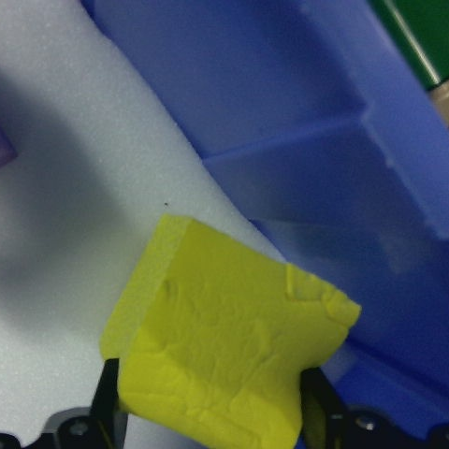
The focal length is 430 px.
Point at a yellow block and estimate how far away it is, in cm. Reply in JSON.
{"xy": [218, 325], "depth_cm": 12.8}
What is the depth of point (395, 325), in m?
0.14
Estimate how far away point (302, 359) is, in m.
0.13
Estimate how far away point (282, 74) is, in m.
0.09
